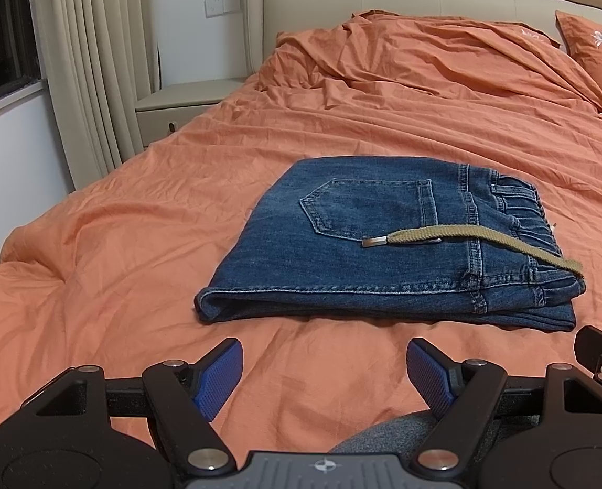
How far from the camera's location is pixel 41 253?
411 millimetres

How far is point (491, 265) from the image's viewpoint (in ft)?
0.995

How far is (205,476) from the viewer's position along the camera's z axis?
5.6 centimetres

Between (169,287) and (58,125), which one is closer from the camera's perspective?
(169,287)

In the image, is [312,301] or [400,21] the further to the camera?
[400,21]

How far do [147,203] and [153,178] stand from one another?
10.4 cm

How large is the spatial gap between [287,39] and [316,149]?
717mm

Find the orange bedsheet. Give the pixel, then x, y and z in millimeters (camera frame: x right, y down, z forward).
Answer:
(113, 227), at (-219, -21, 418)

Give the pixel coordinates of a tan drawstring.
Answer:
[462, 231]

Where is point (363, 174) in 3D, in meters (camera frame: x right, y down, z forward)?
(0.075, -0.084, 0.460)

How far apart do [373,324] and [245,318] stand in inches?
4.15

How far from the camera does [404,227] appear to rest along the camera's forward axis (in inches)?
14.21

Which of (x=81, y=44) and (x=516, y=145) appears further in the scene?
(x=81, y=44)

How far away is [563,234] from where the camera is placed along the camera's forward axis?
391mm

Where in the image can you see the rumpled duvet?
[428,54]

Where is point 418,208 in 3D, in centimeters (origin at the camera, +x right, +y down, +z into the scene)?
(11.6, -3.6, 37.4)

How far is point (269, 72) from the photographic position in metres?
1.092

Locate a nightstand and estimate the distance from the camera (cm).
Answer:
(186, 104), 131.5 cm

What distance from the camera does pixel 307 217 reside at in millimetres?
387

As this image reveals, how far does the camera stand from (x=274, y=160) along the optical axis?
0.567 metres

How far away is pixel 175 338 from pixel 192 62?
1582mm
